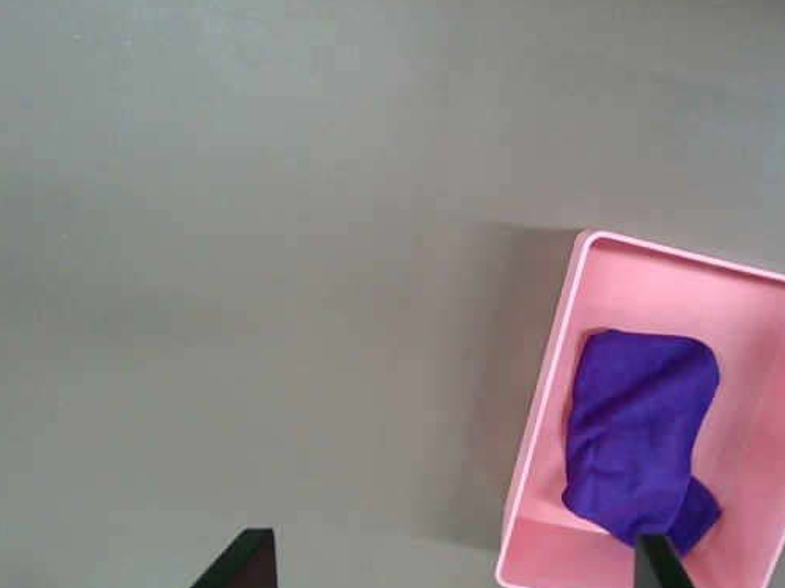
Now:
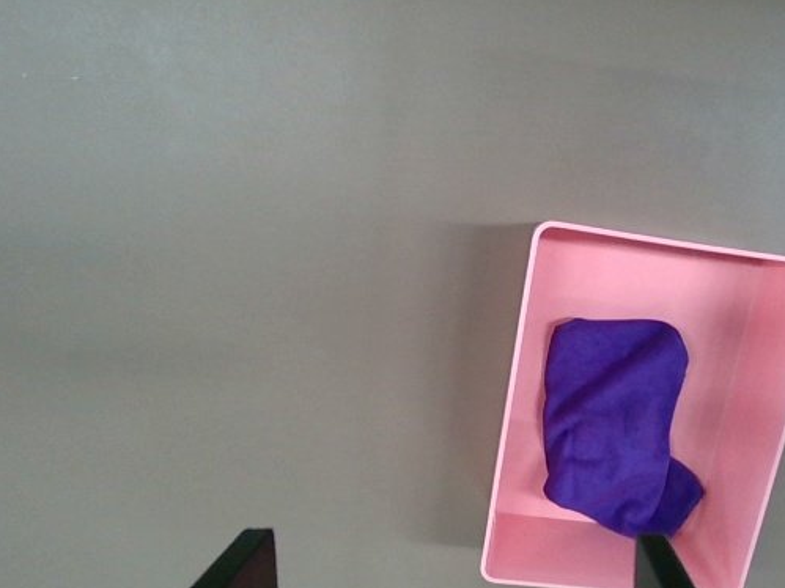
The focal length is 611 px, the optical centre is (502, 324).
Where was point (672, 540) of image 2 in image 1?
[682, 554]
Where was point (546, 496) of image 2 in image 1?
[564, 504]
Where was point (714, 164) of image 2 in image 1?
[765, 186]
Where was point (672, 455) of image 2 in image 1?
[693, 473]
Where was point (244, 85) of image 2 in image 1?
[299, 65]
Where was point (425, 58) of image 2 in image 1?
[485, 54]
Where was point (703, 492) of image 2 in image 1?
[720, 513]
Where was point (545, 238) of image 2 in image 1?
[592, 247]
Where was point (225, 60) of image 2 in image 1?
[282, 38]
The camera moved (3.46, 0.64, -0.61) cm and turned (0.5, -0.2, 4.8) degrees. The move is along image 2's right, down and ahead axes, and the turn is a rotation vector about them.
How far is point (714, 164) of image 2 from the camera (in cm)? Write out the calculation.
In image 1: (765, 186)
Lens distortion: small
Corrected for the turn = (765, 186) rotated by (-0.5, 0.2, -4.8) degrees = (755, 170)
Shift in x = 755 − 714 = 41 px
Pixels from centre = 755 − 502 = 253 px
Depth = (focal length × move right − pixels from centre × move ahead) / shift = (611 × 3.46 − 253 × (-0.61)) / 41 = (2114.06 − (-154.33)) / 41 = 2268.39 / 41 = 55.3 cm
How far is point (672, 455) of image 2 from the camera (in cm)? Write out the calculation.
In image 1: (693, 473)
Lens distortion: small
Corrected for the turn = (693, 473) rotated by (-0.5, 0.2, -4.8) degrees = (708, 462)
Shift in x = 708 − 672 = 36 px
Pixels from centre = 708 − 502 = 206 px
Depth = (focal length × move right − pixels from centre × move ahead) / shift = (611 × 3.46 − 206 × (-0.61)) / 36 = (2114.06 − (-125.66)) / 36 = 2239.72 / 36 = 62.2 cm
